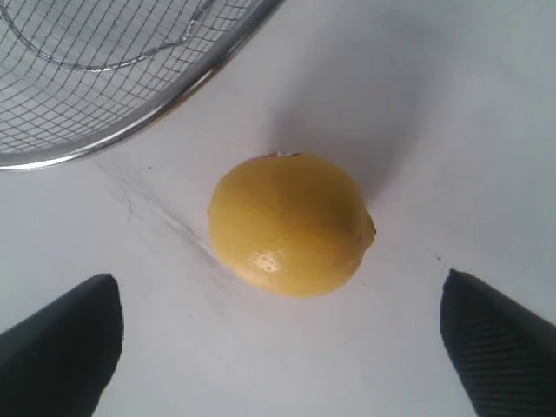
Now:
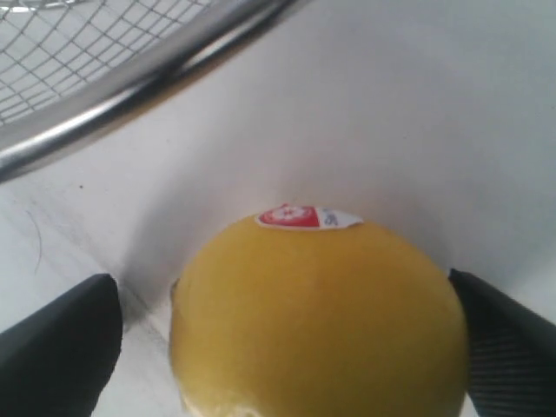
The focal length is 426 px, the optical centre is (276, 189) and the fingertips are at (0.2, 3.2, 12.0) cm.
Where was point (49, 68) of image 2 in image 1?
[128, 99]
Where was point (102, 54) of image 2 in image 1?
[155, 87]
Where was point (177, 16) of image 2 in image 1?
[193, 60]
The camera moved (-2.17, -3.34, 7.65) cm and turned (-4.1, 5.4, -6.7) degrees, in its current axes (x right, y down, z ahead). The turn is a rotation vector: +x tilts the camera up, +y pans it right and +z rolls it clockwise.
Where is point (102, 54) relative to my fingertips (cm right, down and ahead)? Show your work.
In image 1: (155, 87)
Lens distortion: small, but the point shifts too little to triangulate reliably
Estimated depth ≈ 12.8 cm
Right of the camera = (x - centre x) × depth / focal length = (102 - 276) × 12.8 / 426 = -5.2 cm
Down from the camera = (y - centre y) × depth / focal length = (54 - 189) × 12.8 / 426 = -4.1 cm
From the fingertips = (right, down, depth) - fingertips = (-5.2, -4.1, 12.8) - (0.2, 3.2, 12.0) = (-5.4, -7.3, 0.8) cm
If I closed now, would that point be between the fingertips? no
